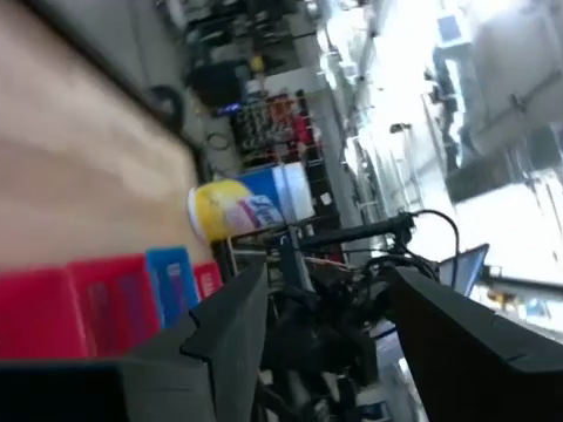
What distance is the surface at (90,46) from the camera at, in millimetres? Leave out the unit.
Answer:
472
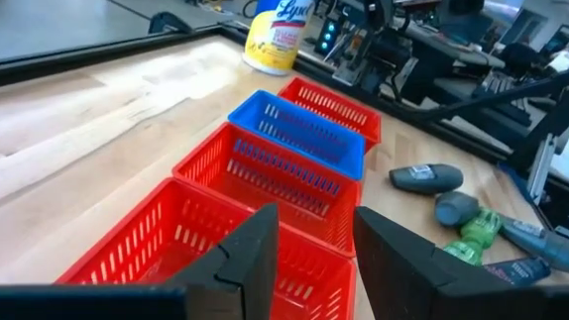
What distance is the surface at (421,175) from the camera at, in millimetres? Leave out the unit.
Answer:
466
